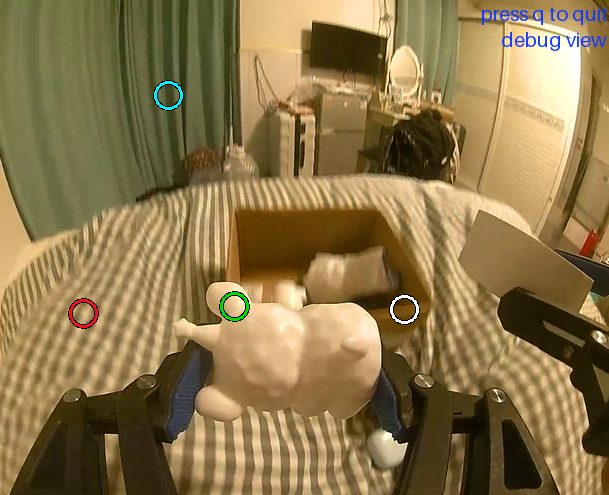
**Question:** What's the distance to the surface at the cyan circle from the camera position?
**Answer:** 1763 mm

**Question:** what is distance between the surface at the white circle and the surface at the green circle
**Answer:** 213 mm

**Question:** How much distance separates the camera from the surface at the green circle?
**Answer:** 101 mm

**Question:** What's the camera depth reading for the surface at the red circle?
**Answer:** 212 mm

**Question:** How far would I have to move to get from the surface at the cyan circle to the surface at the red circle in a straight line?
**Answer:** 2216 mm

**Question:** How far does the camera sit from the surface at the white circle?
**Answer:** 264 mm

